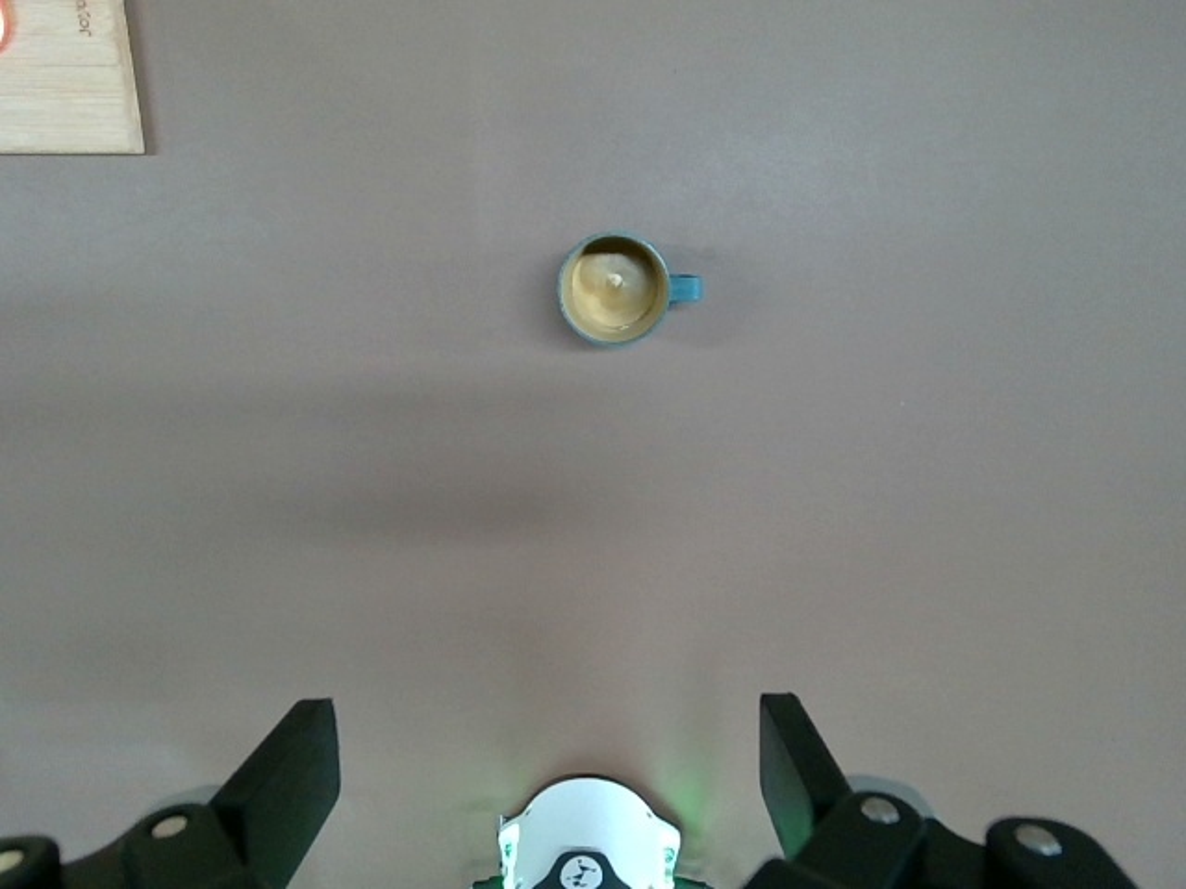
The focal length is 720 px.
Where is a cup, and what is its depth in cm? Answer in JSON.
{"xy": [616, 287], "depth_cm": 61.0}
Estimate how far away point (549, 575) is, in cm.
68.5
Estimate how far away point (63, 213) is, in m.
0.618
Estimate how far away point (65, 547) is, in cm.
70.1
